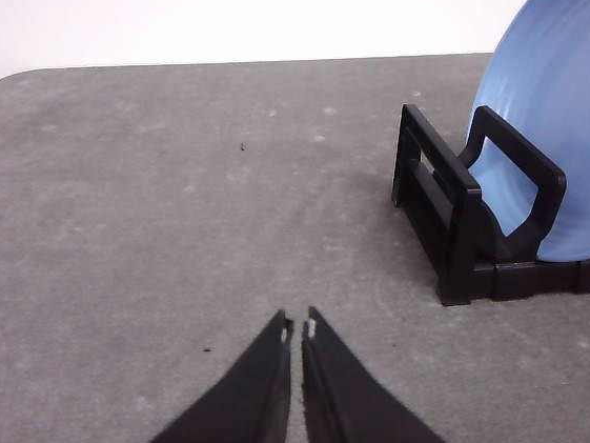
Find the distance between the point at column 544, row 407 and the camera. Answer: About 22.8 centimeters
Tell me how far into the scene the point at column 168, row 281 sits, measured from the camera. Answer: About 30.8 centimeters
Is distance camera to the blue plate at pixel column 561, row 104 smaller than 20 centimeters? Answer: No
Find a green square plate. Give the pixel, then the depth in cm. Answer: Not visible
